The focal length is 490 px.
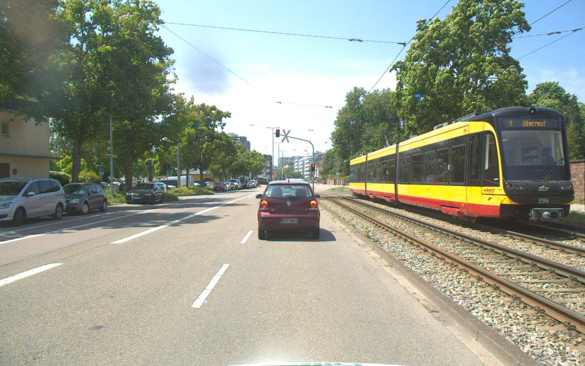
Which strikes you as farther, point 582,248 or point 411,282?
point 582,248

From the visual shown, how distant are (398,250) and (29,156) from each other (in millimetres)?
34518

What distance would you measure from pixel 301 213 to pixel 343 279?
4588 millimetres

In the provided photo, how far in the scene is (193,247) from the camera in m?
10.9

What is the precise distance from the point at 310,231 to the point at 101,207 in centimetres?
1699

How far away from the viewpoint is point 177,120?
140 feet

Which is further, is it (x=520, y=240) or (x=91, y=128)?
(x=91, y=128)

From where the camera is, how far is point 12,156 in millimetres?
33350

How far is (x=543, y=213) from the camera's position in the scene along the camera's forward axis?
42.0 feet

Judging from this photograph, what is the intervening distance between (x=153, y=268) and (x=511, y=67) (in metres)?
36.0

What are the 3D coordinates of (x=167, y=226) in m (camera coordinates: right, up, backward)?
(-4.21, -1.44, -15.93)

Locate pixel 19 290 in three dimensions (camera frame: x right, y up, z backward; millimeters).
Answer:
(-3759, -1422, -6671)

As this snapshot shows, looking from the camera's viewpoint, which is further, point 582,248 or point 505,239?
point 505,239

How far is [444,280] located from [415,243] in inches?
191

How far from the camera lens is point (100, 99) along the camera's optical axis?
2976 cm

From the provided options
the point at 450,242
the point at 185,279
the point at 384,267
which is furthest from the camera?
the point at 450,242

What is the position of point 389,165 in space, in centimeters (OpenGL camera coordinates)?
(538, 83, -2875)

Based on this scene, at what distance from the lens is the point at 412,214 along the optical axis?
21810mm

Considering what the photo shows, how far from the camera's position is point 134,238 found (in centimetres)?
1267

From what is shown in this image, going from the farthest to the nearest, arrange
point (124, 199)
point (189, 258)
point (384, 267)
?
1. point (124, 199)
2. point (189, 258)
3. point (384, 267)

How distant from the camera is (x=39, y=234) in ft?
47.8

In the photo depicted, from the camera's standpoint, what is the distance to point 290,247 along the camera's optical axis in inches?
430

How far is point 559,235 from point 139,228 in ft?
40.9
